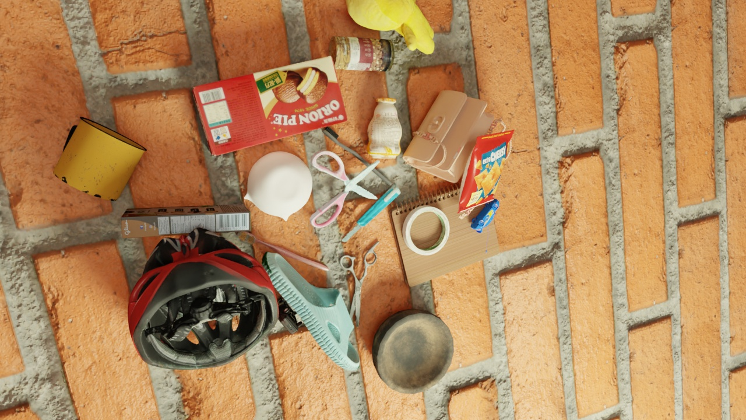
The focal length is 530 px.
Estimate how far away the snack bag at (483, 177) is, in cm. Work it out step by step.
Edges: (496, 133), (467, 214)
Actual size: about 15.7 cm
Size in the image = sqrt((496 - 467)^2 + (214 - 133)^2) = 86 px
Distance from the camera = focal length * actual size / size in the image = 530 * 15.7 / 86 = 96.8 cm
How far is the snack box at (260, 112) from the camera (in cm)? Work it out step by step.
Edges: (201, 123), (339, 85)
Actual size: about 24.0 cm
Size in the image = sqrt((339 - 201)^2 + (123 - 85)^2) = 143 px
Distance from the camera = focal length * actual size / size in the image = 530 * 24.0 / 143 = 89.0 cm
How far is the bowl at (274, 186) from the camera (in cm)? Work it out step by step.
Edges: (249, 172), (310, 195)
Actual size: about 11.3 cm
Size in the image = sqrt((310 - 249)^2 + (195 - 172)^2) = 65 px
Distance from the camera = focal length * actual size / size in the image = 530 * 11.3 / 65 = 92.1 cm
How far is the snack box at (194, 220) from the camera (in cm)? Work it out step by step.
Edges: (121, 224), (250, 218)
Actual size: about 20.7 cm
Size in the image = sqrt((250 - 121)^2 + (224 - 218)^2) = 129 px
Distance from the camera = focal length * actual size / size in the image = 530 * 20.7 / 129 = 85.0 cm
